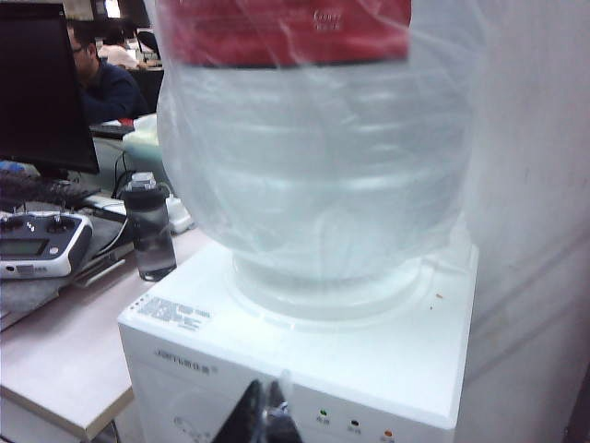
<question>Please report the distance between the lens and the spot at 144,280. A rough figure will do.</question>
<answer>about 82 centimetres</answer>
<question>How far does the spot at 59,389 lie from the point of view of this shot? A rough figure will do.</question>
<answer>about 57 centimetres</answer>
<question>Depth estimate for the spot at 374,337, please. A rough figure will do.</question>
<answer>about 35 centimetres</answer>
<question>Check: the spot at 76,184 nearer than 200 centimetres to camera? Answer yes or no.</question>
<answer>yes</answer>
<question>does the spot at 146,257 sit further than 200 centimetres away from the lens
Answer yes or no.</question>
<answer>no</answer>
